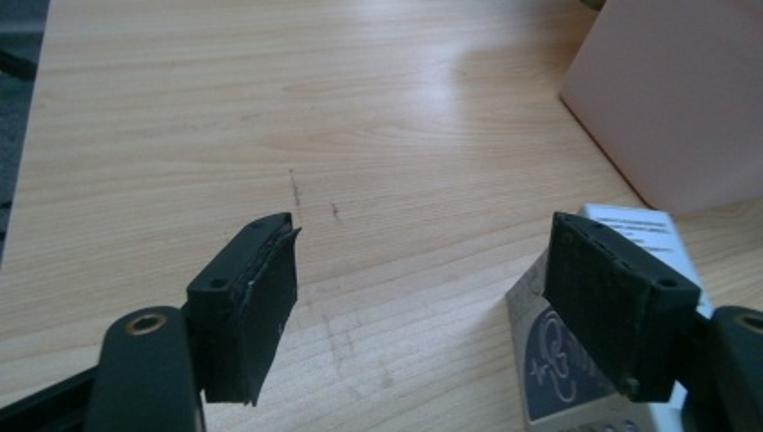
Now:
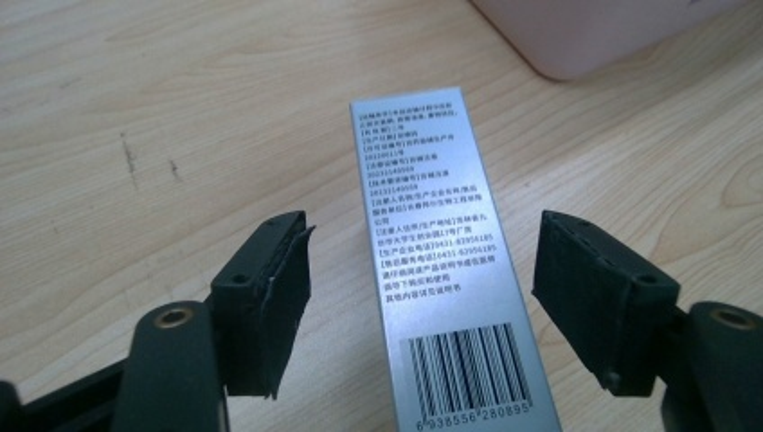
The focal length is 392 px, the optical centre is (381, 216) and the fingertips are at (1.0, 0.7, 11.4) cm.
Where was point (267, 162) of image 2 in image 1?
[417, 225]
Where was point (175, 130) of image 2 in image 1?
[337, 178]
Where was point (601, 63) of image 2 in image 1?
[701, 208]
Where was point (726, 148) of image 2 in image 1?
out of view
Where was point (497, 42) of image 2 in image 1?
[609, 168]
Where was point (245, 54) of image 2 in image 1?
[400, 129]
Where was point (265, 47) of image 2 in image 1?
[416, 127]
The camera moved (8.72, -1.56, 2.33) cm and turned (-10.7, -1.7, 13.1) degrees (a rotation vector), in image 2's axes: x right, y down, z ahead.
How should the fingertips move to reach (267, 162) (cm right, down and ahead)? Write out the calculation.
Same point in image 1: (417, 225)
Lens distortion: small
Corrected for the turn = (417, 225) rotated by (10.7, 1.7, -13.1) degrees = (422, 142)
Shift in x = 422 - 267 = 155 px
Pixels from centre = 422 - 381 = 41 px
Depth = (focal length * move right - pixels from centre * move ahead) / shift = (392 * 8.72 - 41 * 2.33) / 155 = (3418.24 - 95.53) / 155 = 3322.71 / 155 = 21.4 cm
Right of the camera = (x - centre x) * depth / focal length = (267 - 381) * 21.4 / 392 = -6.2 cm
Down from the camera = (y - centre y) * depth / focal length = (162 - 216) * 21.4 / 392 = -2.9 cm
Offset = (right, down, depth) - fingertips = (-6.2, -2.9, 21.4) - (1.0, 0.7, 11.4) = (-7.2, -3.6, 10.0) cm
If I closed now, would that point be between the fingertips? no
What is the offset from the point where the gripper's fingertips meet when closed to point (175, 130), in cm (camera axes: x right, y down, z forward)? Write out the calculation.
Same point in image 1: (337, 178)
Lens distortion: small
Corrected for the turn = (337, 178) rotated by (10.7, 1.7, -13.1) degrees = (331, 113)
Shift in x = 331 - 175 = 156 px
Pixels from centre = 331 - 381 = -50 px
Depth = (focal length * move right - pixels from centre * move ahead) / shift = (392 * 8.72 - (-50) * 2.33) / 156 = (3418.24 - (-116.5)) / 156 = 3534.74 / 156 = 22.7 cm
Right of the camera ~ -12.1 cm
Down from the camera ~ -5.0 cm
Offset = (right, down, depth) - fingertips = (-12.1, -5.0, 22.7) - (1.0, 0.7, 11.4) = (-13.1, -5.7, 11.3) cm
If I closed now, would that point be between the fingertips? no
